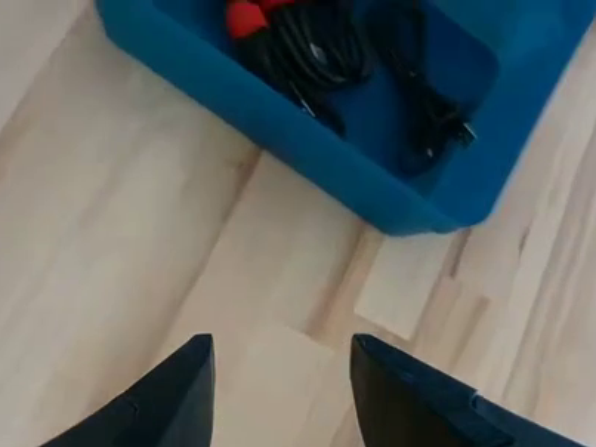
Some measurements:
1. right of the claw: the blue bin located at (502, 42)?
yes
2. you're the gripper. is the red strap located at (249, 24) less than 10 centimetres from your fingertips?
no
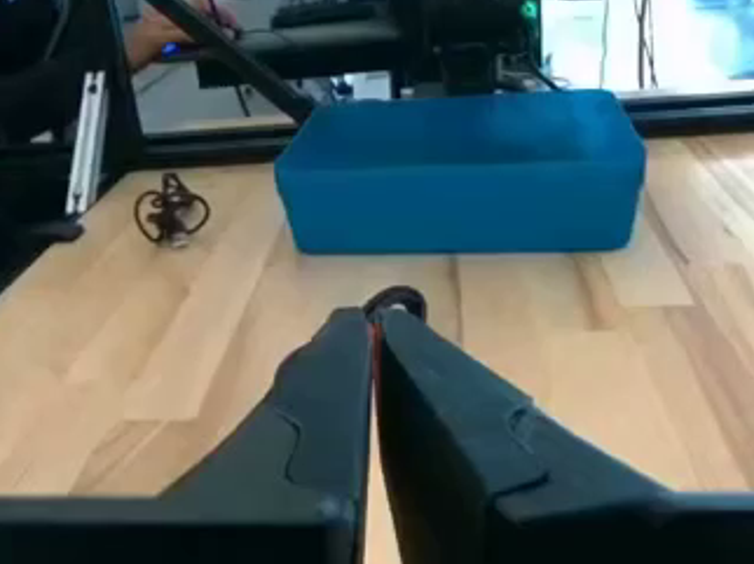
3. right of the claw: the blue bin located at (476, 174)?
yes
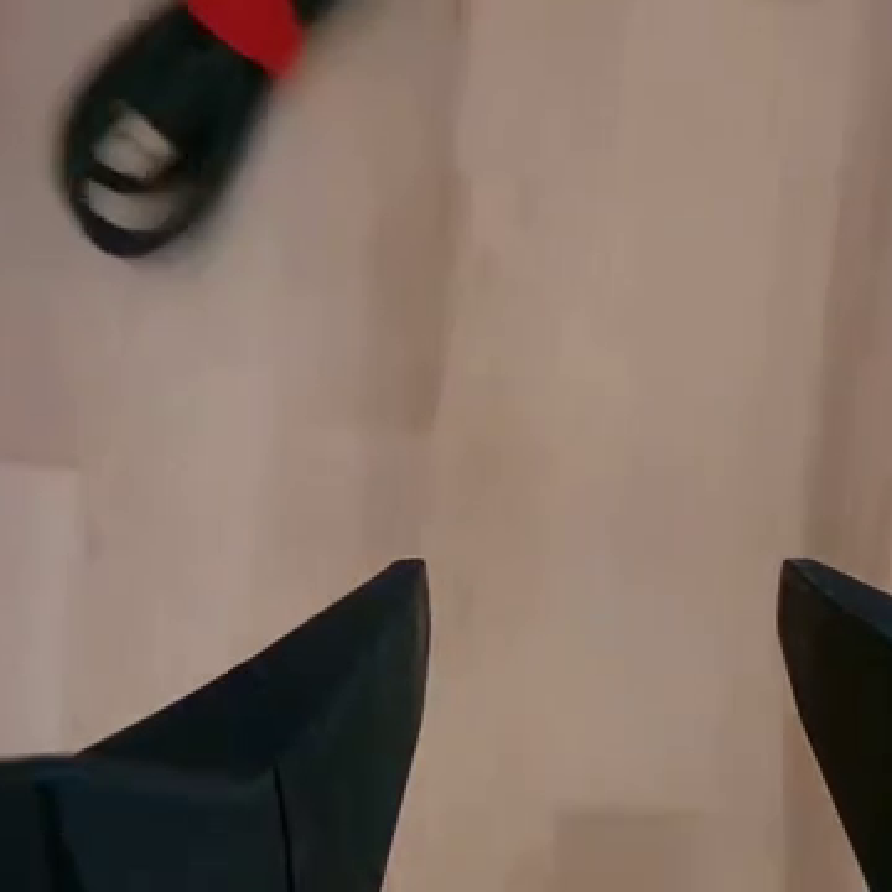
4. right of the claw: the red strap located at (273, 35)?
no
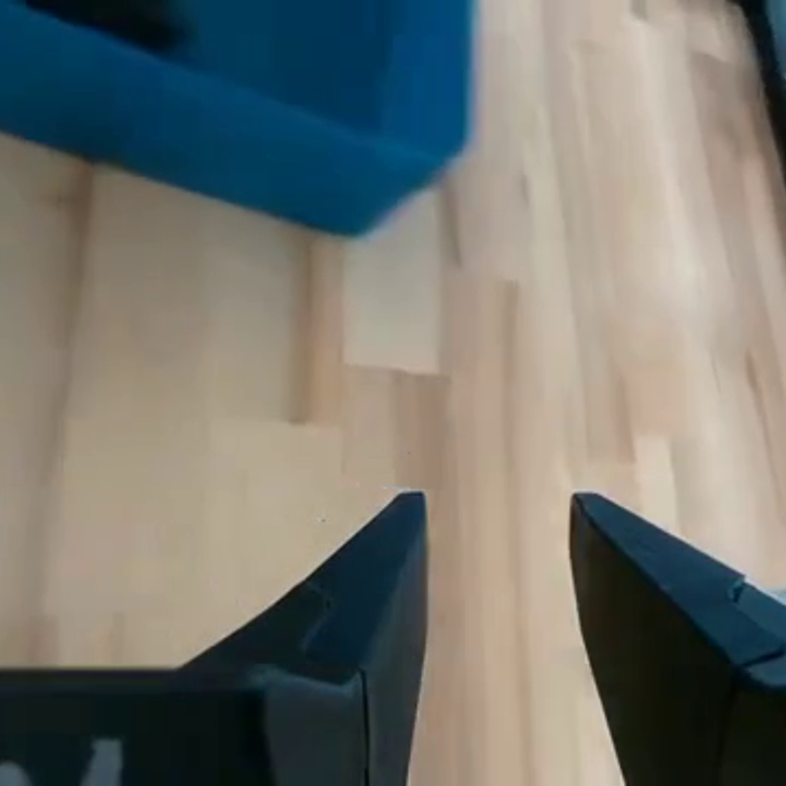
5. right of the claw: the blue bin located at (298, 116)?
no
